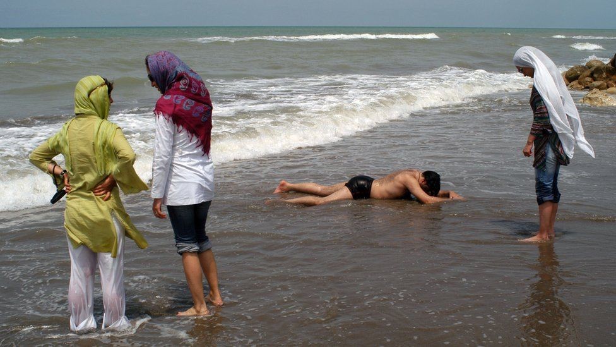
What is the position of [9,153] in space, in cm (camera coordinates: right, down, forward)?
(-446, -29, 898)

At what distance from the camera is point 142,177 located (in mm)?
8727

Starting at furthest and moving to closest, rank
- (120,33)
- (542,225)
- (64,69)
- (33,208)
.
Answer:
(120,33)
(64,69)
(33,208)
(542,225)

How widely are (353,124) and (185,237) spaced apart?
909cm

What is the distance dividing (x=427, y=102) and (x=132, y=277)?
42.4 feet

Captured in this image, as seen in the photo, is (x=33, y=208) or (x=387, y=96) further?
(x=387, y=96)

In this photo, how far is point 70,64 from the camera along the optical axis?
2342 cm

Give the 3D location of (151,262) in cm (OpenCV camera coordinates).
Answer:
(-135, 77, 517)

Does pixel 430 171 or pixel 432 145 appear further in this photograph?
pixel 432 145

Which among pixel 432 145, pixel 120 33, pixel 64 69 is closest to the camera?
pixel 432 145

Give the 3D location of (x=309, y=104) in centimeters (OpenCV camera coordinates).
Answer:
(4, -167, 1452)

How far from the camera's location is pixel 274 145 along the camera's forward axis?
35.1ft

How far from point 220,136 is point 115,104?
5.50 meters

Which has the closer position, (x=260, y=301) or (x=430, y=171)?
(x=260, y=301)

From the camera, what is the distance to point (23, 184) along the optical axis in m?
7.67

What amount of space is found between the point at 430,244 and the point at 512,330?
1761 millimetres

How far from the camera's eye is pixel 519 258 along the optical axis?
5.09 m

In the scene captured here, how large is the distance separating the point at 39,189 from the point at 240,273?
400cm

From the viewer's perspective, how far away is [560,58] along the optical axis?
127ft

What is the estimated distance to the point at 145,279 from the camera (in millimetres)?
4832

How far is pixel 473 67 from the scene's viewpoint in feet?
97.0

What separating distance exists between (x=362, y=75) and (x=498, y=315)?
20217mm

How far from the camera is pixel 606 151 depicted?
31.6 feet
